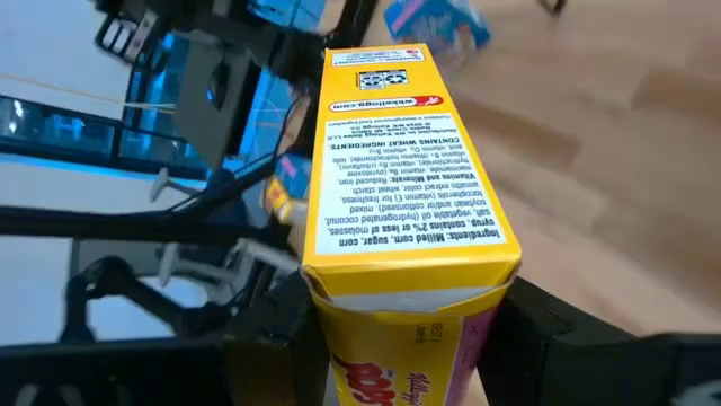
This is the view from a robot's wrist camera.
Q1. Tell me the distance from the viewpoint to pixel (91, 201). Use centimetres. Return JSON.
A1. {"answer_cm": 298.8}

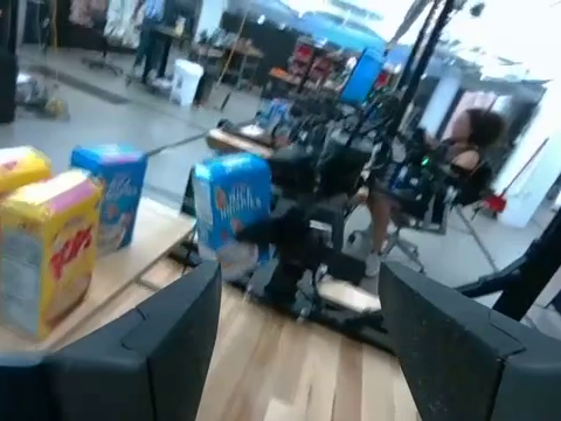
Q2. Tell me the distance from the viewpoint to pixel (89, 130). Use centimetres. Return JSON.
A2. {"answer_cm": 339.3}

